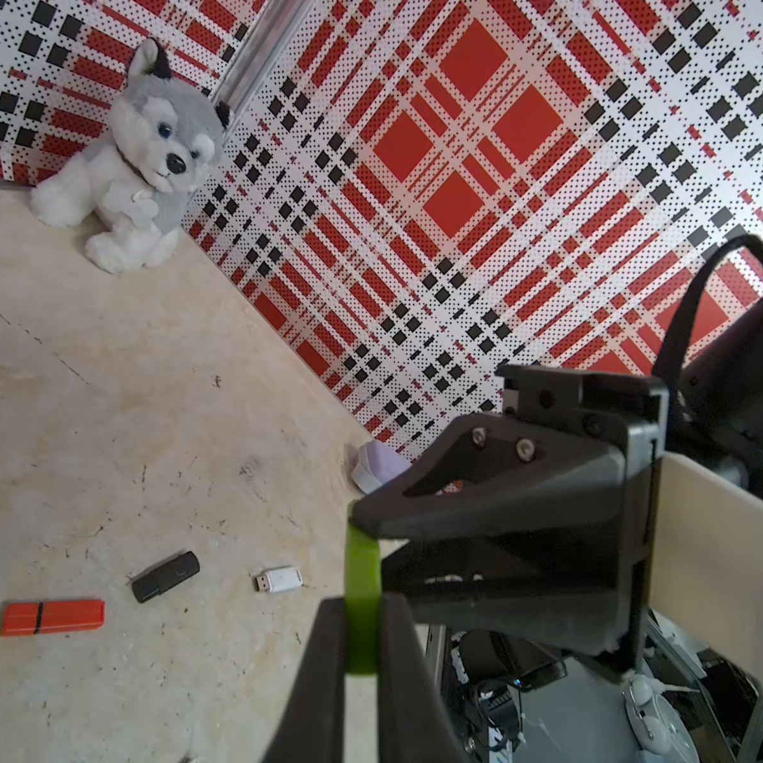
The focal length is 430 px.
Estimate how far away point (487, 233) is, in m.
0.68
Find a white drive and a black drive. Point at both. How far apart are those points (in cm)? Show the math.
White drive: pixel (279, 581), depth ≈ 42.2 cm
Black drive: pixel (166, 576), depth ≈ 34.6 cm
Gap across the image ≈ 8.6 cm
Depth gap = 42.2 - 34.6 = 7.6 cm
Total distance = sqrt(gap across the image^2 + depth gap^2) = sqrt(8.6^2 + 7.6^2) = 11.5 cm
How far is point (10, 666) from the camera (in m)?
0.26
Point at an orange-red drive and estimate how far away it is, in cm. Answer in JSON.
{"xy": [53, 617], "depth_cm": 27.9}
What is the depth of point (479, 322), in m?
0.72
